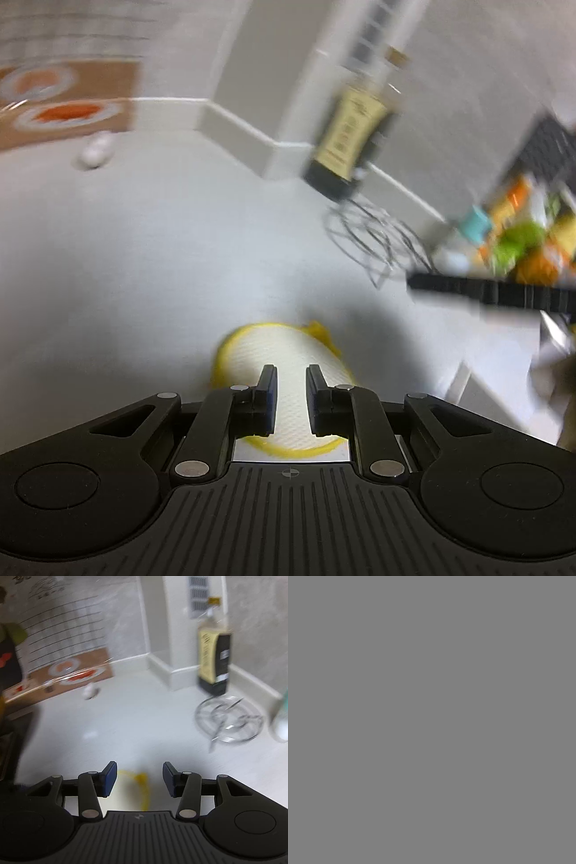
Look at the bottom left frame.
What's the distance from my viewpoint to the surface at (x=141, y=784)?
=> Estimated at 257 mm.
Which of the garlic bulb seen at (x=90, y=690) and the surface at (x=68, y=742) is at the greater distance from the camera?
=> Probably the garlic bulb seen at (x=90, y=690).
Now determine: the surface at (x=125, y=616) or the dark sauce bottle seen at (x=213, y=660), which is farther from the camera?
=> Farther: the surface at (x=125, y=616)
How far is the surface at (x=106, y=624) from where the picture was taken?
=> 482 mm.
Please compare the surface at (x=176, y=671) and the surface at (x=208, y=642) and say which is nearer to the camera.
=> Pretty sure it's the surface at (x=208, y=642).
